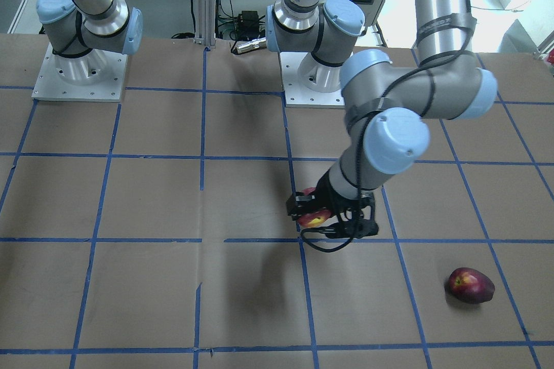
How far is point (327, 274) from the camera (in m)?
0.83
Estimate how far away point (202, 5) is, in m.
1.07
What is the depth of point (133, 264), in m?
0.82
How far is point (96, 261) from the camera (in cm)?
81.3
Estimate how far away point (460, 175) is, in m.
0.98
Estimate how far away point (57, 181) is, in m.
0.91
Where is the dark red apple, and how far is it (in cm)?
(469, 285), 76.1 cm
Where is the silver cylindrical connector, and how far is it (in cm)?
(255, 44), 117.9 cm
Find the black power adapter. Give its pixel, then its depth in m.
(248, 20), 2.233 m
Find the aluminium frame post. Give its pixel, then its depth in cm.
(204, 9), 108.6 cm
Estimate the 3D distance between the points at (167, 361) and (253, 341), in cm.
18.0
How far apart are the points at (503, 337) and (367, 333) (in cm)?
30.1
